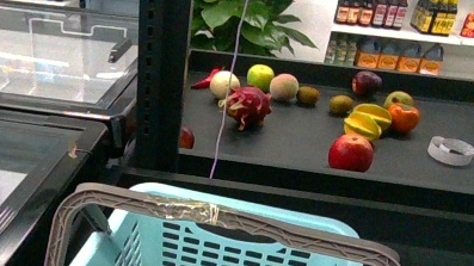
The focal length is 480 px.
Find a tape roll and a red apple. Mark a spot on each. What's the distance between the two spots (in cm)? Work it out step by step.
Tape roll: at (448, 150), depth ≈ 118.7 cm
Red apple: at (350, 153), depth ≈ 105.9 cm
Offset in the image plane ≈ 29.5 cm
Depth offset = 118.7 − 105.9 = 12.8 cm
Distance = √(offset in the image plane² + depth offset²) = √(29.5² + 12.8²) = 32.2 cm
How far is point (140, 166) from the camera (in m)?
0.911
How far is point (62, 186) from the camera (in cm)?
67.8
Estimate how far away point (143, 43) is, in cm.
78.5
